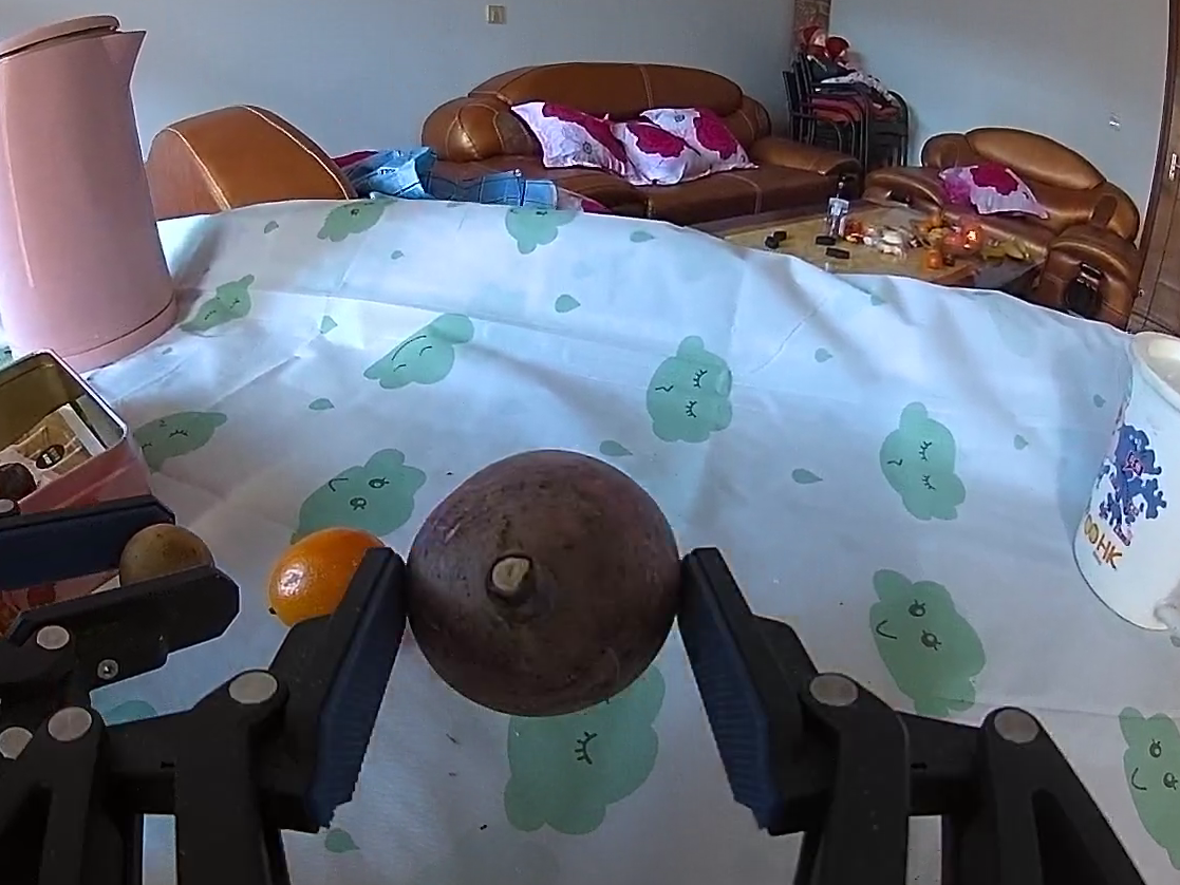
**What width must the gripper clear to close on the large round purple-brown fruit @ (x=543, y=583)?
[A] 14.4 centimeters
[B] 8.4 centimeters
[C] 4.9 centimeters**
C

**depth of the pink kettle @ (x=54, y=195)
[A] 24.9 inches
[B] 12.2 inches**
B

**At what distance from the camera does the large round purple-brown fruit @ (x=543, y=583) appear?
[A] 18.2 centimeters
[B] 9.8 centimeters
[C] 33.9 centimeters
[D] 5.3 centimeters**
B

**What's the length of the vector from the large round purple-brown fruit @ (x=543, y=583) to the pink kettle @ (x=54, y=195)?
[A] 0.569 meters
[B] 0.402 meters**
B

